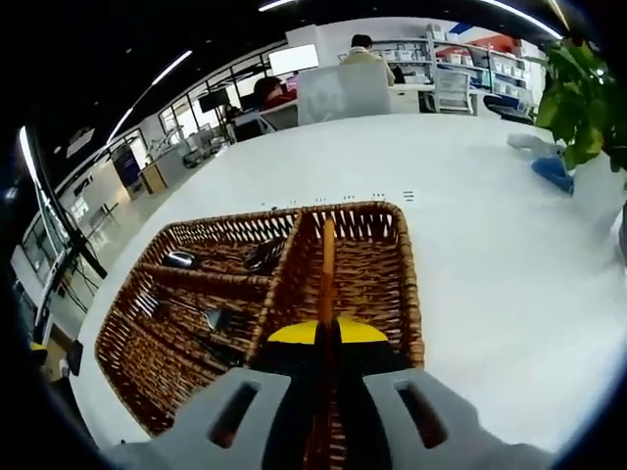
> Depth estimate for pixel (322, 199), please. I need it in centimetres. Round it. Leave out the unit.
32
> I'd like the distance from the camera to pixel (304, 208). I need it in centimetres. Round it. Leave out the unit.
21
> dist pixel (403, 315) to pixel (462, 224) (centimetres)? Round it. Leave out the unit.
16
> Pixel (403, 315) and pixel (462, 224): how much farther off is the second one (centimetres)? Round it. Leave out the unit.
8
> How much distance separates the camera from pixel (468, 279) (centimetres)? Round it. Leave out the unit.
16
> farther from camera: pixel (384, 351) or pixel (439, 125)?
pixel (439, 125)
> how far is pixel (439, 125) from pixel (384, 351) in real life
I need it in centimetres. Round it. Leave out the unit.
69
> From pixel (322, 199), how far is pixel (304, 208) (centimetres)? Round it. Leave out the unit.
11
